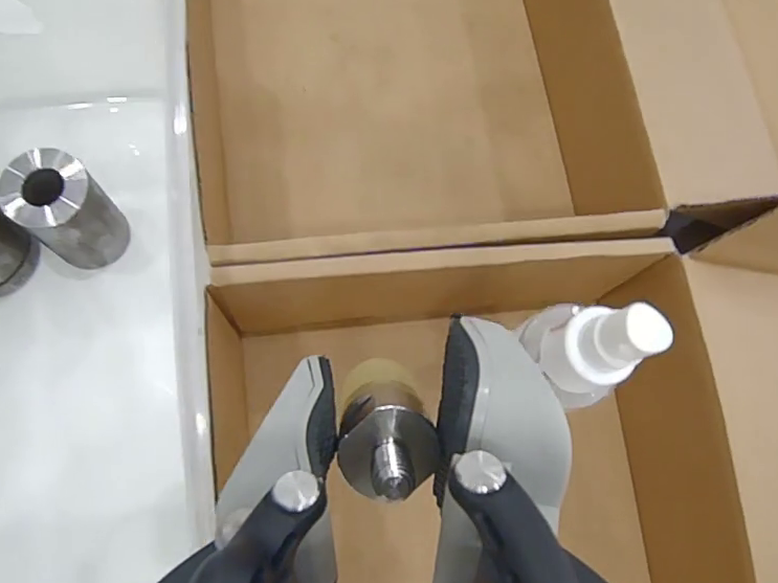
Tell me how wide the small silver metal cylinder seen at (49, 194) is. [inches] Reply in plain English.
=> The estimated width of the small silver metal cylinder seen at (49, 194) is 1.4 in.
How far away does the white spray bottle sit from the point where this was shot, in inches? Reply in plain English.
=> From the look of it, the white spray bottle is 6.2 in from the camera.
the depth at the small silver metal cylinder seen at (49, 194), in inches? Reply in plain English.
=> The small silver metal cylinder seen at (49, 194) lies at roughly 8.5 in from the camera.
